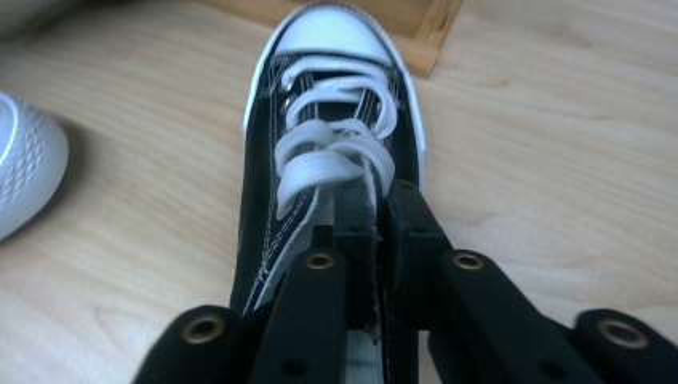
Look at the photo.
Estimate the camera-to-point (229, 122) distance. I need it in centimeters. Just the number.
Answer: 20.6
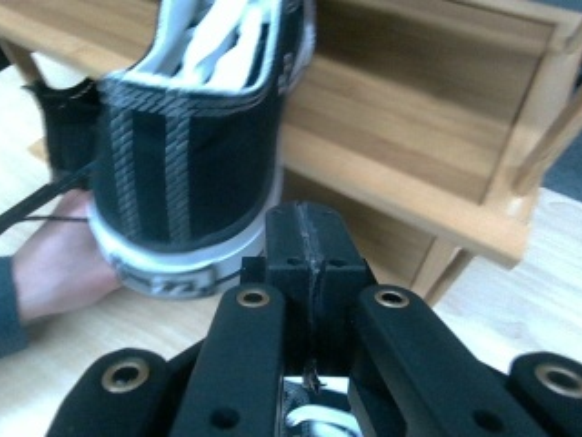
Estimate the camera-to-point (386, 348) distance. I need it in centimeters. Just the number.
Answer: 6.3
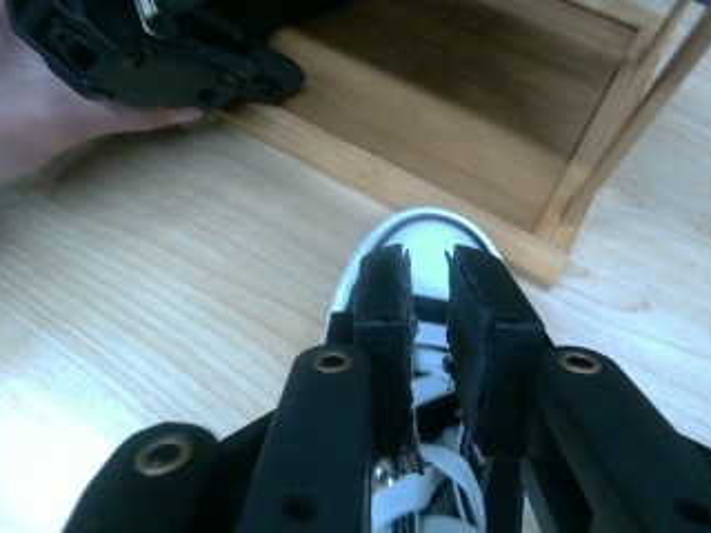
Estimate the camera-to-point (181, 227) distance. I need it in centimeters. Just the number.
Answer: 25.9
